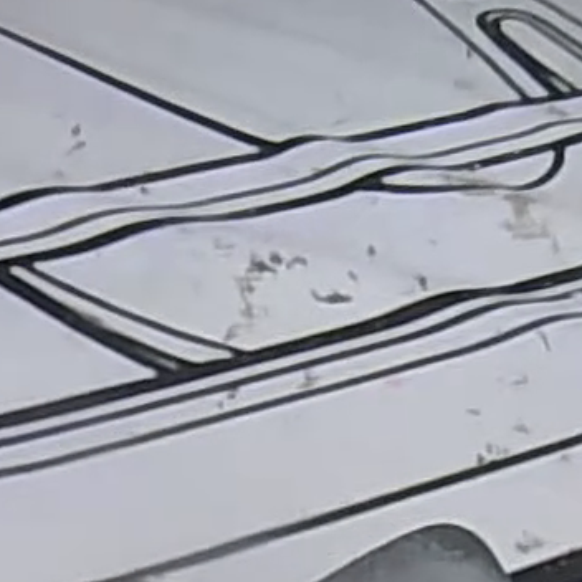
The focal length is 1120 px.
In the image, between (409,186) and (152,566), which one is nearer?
(152,566)

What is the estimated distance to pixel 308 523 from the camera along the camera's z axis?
1.399 ft

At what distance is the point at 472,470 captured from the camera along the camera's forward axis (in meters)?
0.45

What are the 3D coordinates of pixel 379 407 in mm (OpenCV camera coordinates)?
(38, 50, 477)

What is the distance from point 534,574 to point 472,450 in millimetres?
63

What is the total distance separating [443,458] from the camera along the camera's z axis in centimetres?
45.6

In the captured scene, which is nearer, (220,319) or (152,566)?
(152,566)

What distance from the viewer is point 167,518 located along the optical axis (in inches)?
16.95

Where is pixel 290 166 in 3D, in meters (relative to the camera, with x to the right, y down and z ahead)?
(-0.001, -0.069, 0.621)

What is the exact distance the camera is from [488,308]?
529 mm

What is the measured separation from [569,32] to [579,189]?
0.624ft

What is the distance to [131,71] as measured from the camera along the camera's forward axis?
70.3 cm

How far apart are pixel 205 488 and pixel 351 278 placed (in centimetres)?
14.4

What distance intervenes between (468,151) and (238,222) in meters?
0.15

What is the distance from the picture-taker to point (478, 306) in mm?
530

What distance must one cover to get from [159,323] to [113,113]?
0.617 feet

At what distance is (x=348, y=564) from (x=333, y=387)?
96mm

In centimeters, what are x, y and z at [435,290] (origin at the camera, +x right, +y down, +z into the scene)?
(6.9, 0.0, 53.7)

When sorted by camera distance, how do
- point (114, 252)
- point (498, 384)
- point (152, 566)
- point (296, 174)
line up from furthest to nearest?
1. point (296, 174)
2. point (114, 252)
3. point (498, 384)
4. point (152, 566)

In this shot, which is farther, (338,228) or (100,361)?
(338,228)

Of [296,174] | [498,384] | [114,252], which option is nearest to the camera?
[498,384]

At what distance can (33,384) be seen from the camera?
0.49m

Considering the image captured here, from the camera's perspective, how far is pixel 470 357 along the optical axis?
501 mm
